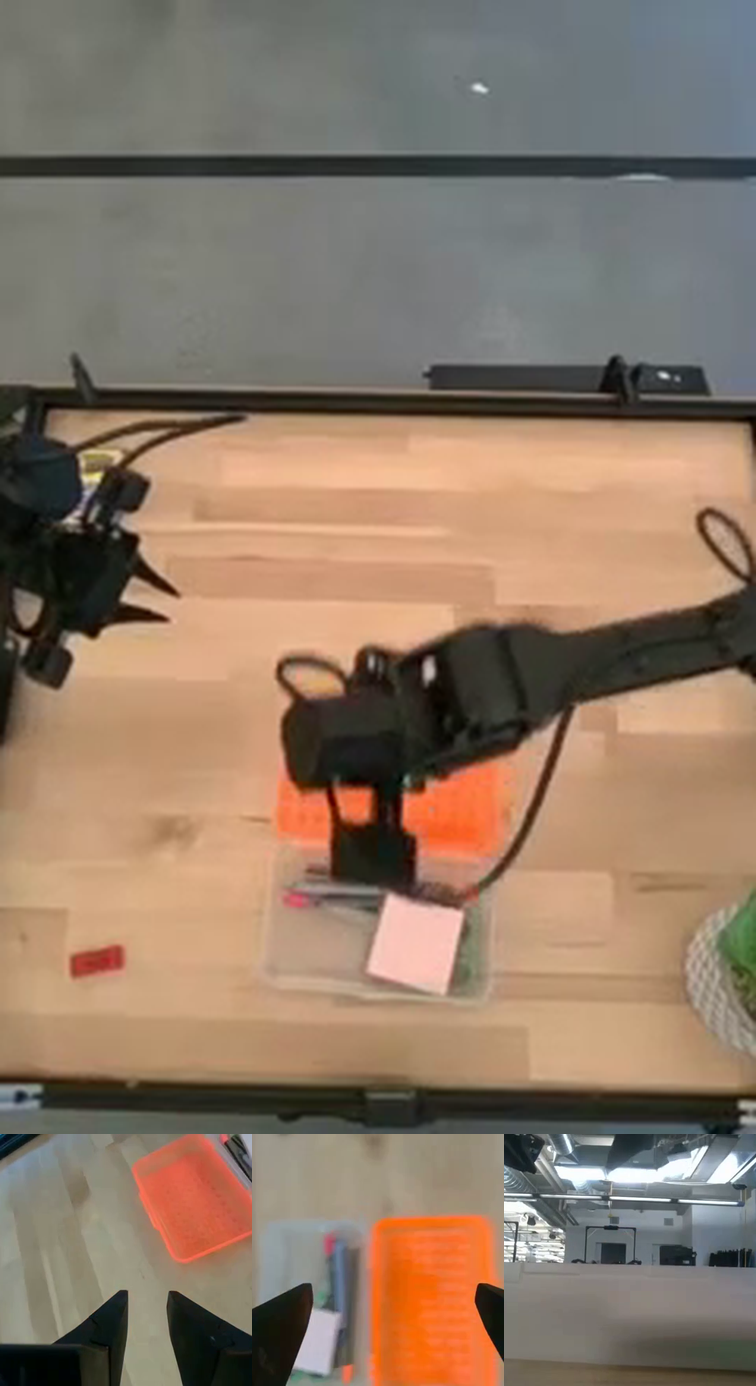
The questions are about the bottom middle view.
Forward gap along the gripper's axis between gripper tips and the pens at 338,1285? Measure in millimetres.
About 156 millimetres, forward only.
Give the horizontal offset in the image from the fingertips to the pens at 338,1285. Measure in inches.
It comes to 1.9 inches left.
